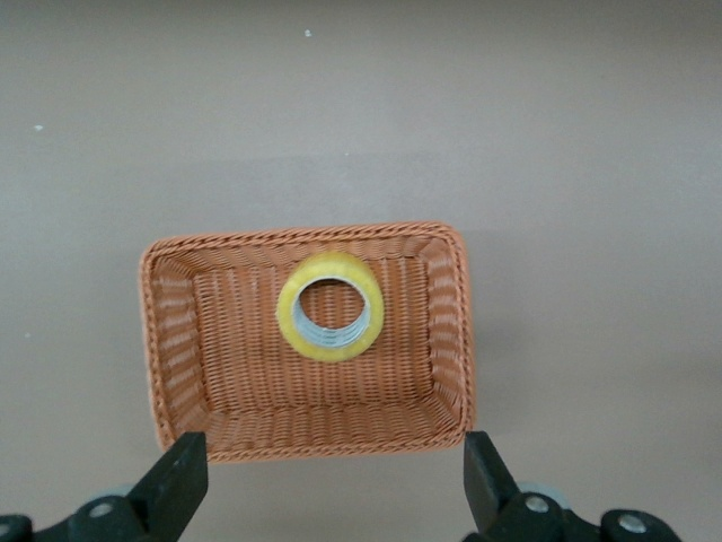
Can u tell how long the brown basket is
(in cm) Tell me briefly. Looks like 32.1 cm.
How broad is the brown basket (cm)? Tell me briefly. Roughly 22.3 cm.
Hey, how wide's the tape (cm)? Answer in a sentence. That'd be about 10.7 cm.
